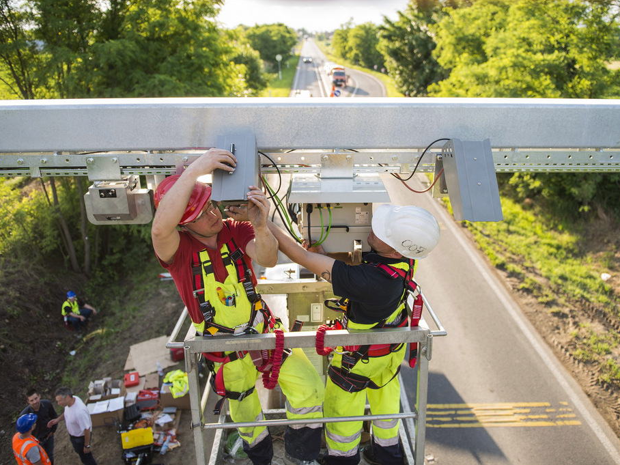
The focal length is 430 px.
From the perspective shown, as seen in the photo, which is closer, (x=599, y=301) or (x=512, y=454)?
(x=512, y=454)

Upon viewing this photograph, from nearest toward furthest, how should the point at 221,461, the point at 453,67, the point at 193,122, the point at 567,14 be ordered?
the point at 193,122 → the point at 221,461 → the point at 567,14 → the point at 453,67

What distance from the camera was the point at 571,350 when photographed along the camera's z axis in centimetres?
966

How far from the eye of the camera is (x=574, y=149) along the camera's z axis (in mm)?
3770

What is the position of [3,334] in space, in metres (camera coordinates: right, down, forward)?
(-6.74, 2.25, 9.43)

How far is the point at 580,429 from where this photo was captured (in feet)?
25.8

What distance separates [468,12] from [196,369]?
25.4 metres

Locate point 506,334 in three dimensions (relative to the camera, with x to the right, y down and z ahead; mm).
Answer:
(4736, 2471, 10282)

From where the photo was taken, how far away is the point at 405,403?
7723 mm

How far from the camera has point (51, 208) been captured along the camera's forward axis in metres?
12.4

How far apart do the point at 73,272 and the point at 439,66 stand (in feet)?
83.2

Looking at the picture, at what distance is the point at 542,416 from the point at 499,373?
119 centimetres

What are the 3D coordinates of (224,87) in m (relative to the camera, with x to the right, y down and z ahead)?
(-2.78, -4.70, 13.89)

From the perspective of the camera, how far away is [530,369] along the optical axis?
9259mm

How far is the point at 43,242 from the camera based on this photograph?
39.7 feet

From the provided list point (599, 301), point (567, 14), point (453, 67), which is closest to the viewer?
point (599, 301)

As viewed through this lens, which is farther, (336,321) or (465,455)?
(465,455)

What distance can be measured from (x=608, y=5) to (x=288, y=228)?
14977 mm

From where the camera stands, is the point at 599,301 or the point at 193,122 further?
the point at 599,301

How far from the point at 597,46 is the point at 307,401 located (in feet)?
50.7

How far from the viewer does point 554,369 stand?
30.4 ft

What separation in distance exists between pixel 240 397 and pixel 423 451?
1758mm

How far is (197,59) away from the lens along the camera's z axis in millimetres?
12858
